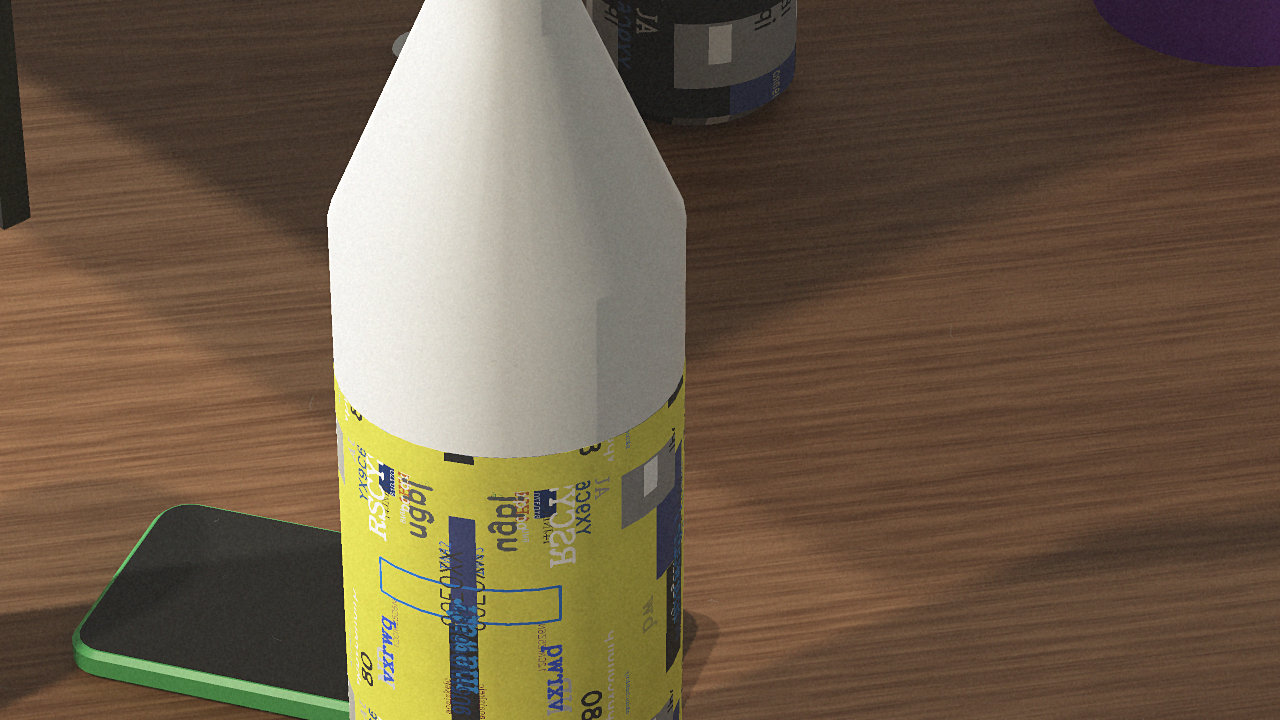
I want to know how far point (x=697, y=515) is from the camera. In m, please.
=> 1.124
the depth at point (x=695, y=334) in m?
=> 1.197
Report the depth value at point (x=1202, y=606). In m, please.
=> 1.091
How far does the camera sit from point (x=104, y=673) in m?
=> 1.062
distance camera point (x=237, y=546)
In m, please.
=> 1.098
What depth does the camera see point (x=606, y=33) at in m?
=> 1.283
